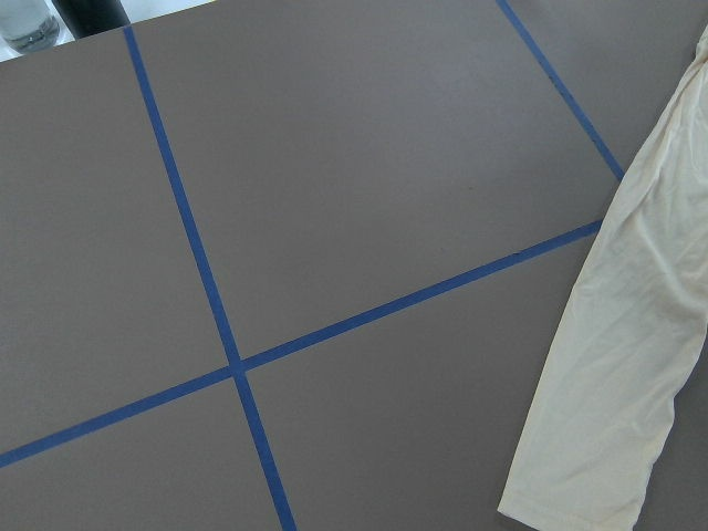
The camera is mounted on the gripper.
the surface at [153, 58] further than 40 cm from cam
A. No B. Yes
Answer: B
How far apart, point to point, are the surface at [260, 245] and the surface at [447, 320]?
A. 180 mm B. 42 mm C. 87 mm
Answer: A
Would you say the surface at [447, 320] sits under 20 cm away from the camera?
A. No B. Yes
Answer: A
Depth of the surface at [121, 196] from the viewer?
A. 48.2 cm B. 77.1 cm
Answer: A
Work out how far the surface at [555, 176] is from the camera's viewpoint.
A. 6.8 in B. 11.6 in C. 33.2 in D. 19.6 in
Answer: D
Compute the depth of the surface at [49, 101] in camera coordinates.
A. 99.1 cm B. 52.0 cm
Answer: B
